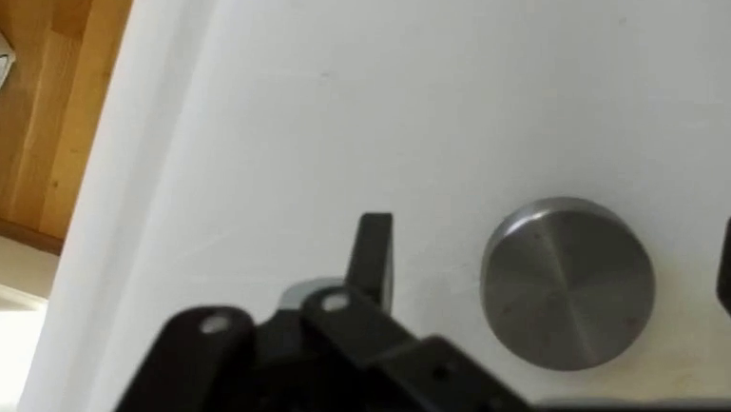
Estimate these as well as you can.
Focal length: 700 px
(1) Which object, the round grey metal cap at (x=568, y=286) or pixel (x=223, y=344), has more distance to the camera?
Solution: The round grey metal cap at (x=568, y=286) is farther.
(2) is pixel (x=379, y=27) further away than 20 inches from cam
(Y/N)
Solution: N
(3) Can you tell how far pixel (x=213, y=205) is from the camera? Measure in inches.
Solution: Roughly 7.9 inches.
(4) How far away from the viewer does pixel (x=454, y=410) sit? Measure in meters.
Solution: The camera is 0.086 meters from pixel (x=454, y=410).
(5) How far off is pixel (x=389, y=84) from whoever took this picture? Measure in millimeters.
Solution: About 184 millimeters.
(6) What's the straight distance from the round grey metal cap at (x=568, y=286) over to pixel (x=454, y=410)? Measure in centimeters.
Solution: I get 9.9 centimeters.
